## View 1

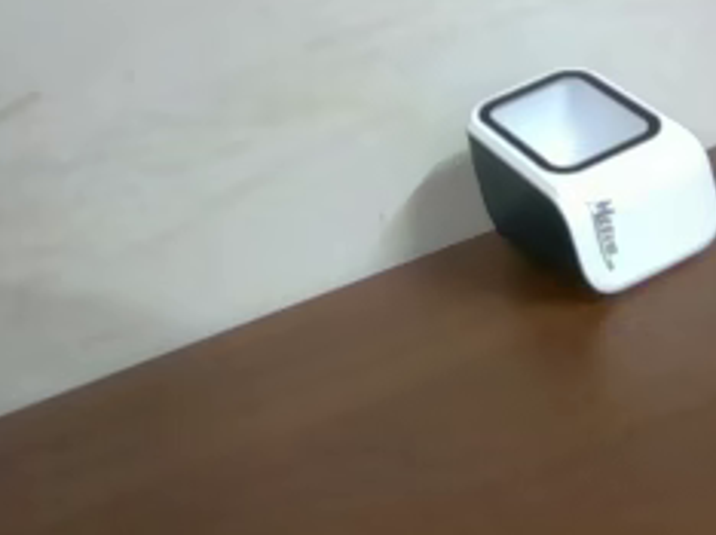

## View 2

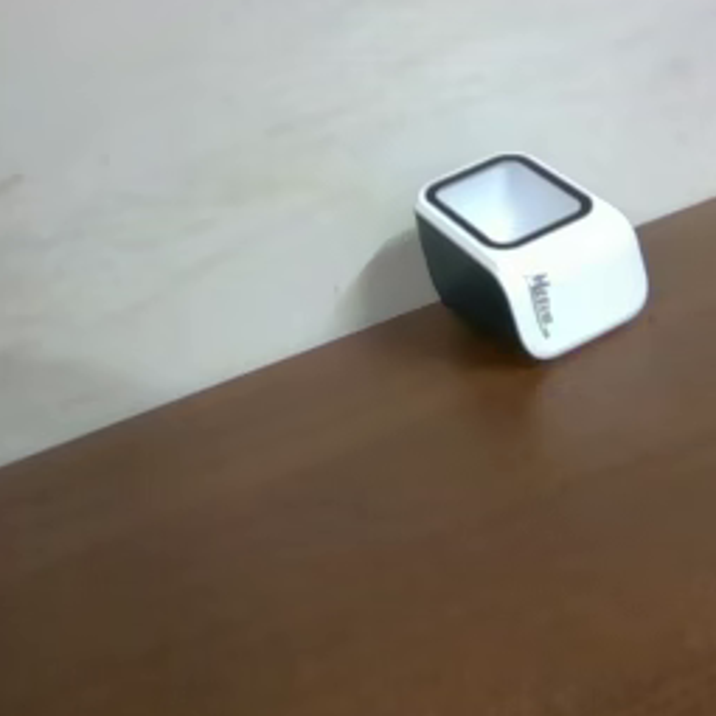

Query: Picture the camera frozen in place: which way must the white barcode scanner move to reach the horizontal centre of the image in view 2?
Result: left
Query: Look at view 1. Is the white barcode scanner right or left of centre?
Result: right
